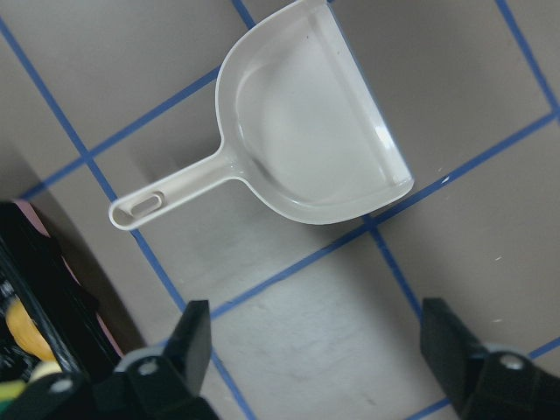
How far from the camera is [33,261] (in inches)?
16.08

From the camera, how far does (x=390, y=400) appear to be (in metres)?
0.496

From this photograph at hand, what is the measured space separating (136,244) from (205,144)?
5.61 inches

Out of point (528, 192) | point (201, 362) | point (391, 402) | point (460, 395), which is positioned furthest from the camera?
point (391, 402)

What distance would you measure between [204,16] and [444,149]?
1.003ft

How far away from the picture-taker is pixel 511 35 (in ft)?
1.459

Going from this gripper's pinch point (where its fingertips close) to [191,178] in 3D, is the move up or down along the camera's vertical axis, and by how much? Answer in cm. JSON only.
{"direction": "up", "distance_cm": 6.9}

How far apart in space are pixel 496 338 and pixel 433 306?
42.1cm

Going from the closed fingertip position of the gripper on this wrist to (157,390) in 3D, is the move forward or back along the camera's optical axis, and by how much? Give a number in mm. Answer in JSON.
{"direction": "back", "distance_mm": 70}

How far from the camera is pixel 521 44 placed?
445mm

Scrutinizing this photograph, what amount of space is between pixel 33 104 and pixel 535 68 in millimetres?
564

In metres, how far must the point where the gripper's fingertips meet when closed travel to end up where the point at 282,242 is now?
0.318

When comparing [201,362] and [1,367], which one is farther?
[1,367]

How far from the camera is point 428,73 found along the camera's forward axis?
451 millimetres

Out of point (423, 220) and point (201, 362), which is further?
point (423, 220)

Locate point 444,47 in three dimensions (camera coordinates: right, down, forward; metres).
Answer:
(0.173, -0.177, 0.448)

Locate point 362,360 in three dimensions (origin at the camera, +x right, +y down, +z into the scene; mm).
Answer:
(91, 183, 491)

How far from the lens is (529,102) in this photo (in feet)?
1.485

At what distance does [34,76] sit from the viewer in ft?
1.512

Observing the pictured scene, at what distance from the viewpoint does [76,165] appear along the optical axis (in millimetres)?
471

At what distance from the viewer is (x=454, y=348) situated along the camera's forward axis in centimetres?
11.7

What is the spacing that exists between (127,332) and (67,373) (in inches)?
17.15

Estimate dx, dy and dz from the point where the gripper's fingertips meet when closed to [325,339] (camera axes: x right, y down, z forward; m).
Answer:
(0.034, 0.117, 0.329)

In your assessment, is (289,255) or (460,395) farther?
(289,255)

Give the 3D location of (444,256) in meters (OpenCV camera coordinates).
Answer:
(0.182, 0.056, 0.475)

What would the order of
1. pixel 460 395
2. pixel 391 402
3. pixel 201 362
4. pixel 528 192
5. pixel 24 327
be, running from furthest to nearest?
pixel 391 402 → pixel 528 192 → pixel 24 327 → pixel 201 362 → pixel 460 395

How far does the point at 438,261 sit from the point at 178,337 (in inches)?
16.34
